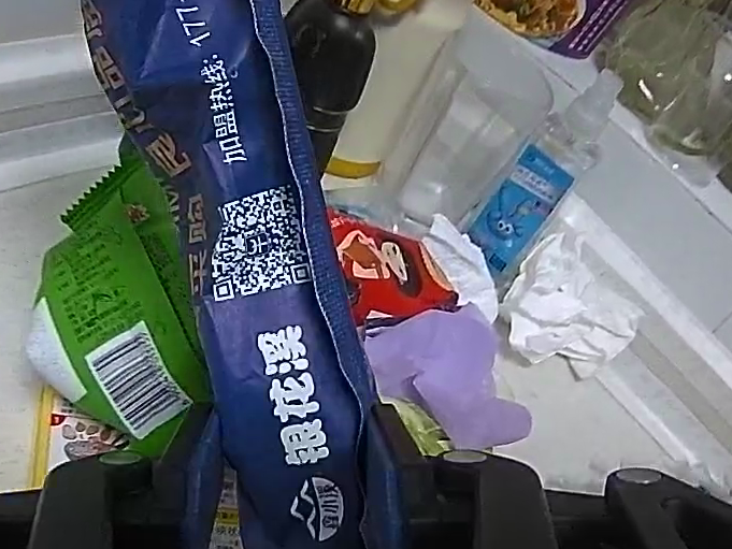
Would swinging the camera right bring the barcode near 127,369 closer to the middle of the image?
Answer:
no
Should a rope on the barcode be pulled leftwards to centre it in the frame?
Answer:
no
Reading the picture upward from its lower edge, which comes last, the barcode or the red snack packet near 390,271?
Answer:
the red snack packet
